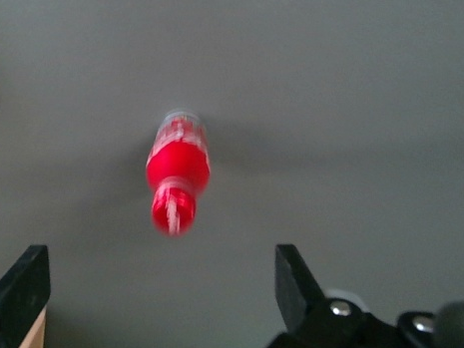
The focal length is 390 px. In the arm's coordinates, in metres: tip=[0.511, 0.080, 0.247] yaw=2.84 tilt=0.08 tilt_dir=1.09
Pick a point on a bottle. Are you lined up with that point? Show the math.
Bottle: pixel (179, 170)
Going straight down, the gripper lands at: (172, 151)
Offset right in the picture ~ 0.006 m
Offset up in the picture ~ -0.008 m
Picture right, in the arm's axes = (cos(yaw), sin(yaw)) = (cos(2.84), sin(2.84)) = (-0.955, 0.297)
Picture up, in the arm's axes = (-sin(yaw), cos(yaw)) = (-0.297, -0.955)
Move = offset right * picture right + offset up * picture up = 0.006 * (-0.955, 0.297) + (-0.008) * (-0.297, -0.955) = (-0.003, 0.009) m
New position = tip + move = (0.511, 0.080) + (-0.003, 0.009) = (0.508, 0.089) m
Length of the move = sqrt((-0.003)**2 + 0.009**2) = 0.009 m
Lined up (within 0.02 m)? 0.009 < 0.02, so yes
